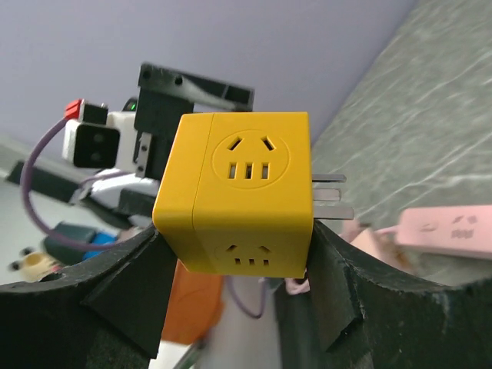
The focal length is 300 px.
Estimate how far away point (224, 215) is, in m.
0.106
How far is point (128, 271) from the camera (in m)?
0.088
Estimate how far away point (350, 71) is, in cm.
71.3
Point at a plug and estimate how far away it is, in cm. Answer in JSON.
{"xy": [234, 211], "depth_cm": 10.6}
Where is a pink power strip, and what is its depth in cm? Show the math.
Location: (458, 231)
Opposite edges: (443, 207), (443, 253)
Size in pixels = 253 − 207 = 46 px
Physical size ≈ 4.6 cm
Depth = focal length × physical size ÷ size in pixels = 300 × 4.6 ÷ 46 = 30.0 cm
